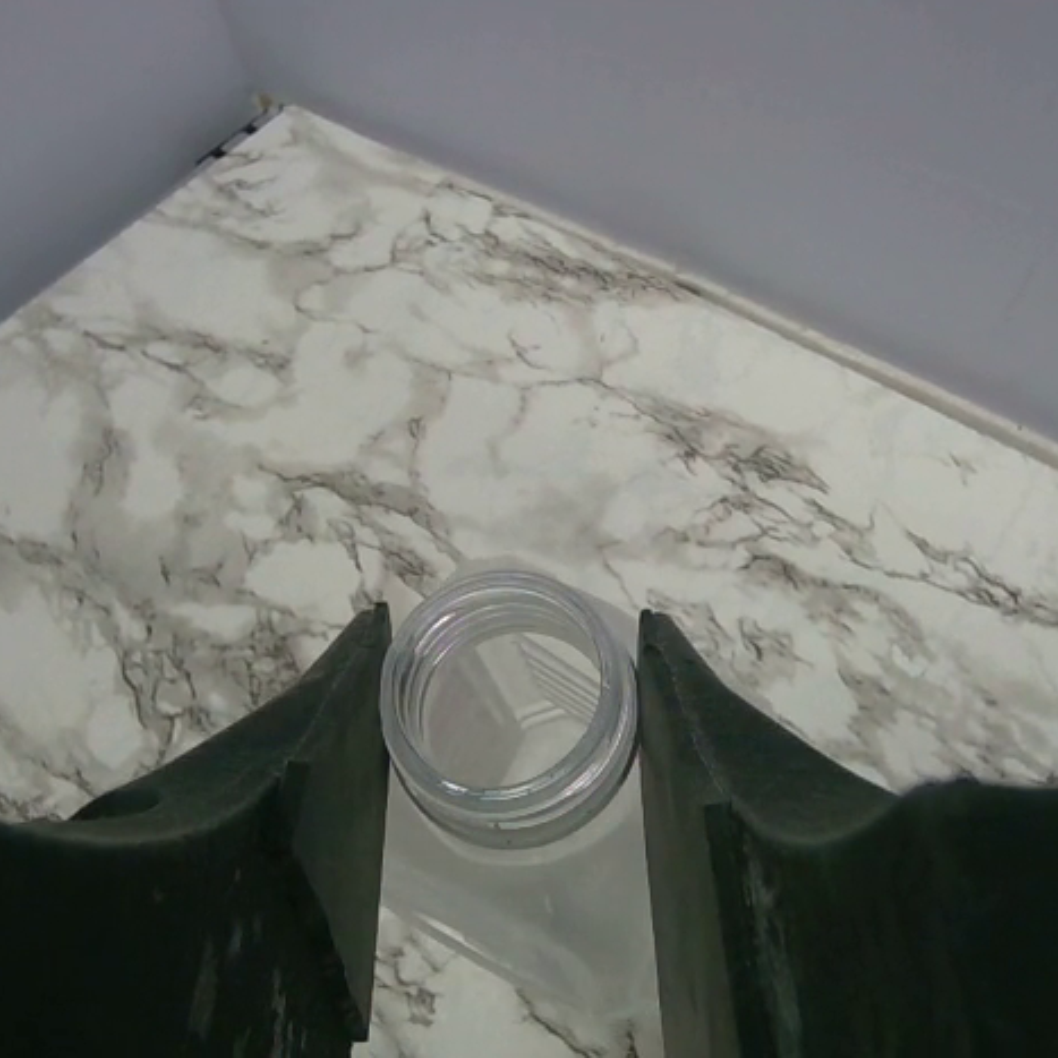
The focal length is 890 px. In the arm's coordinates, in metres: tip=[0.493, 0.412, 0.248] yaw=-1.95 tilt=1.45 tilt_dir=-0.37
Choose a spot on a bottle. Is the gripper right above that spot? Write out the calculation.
Bottle: pixel (506, 798)
Where the gripper would land: (527, 637)
Offset right in the picture ≈ -0.004 m
Offset up in the picture ≈ -0.025 m
Picture right, in the arm's axes = (cos(yaw), sin(yaw)) = (cos(-1.95), sin(-1.95)) = (-0.370, -0.929)
Picture up, in the arm's axes = (-sin(yaw), cos(yaw)) = (0.929, -0.370)
Move = offset right × picture right + offset up × picture up = -0.004 × (-0.370, -0.929) + (-0.025) × (0.929, -0.370) = (-0.022, 0.013) m
Goal = tip + move = (0.493, 0.412) + (-0.022, 0.013) = (0.471, 0.425) m
Distance to move = √((-0.022)² + 0.013²) = 0.026 m
Lined up (within 0.02 m)? 0.026 ≥ 0.02, so no
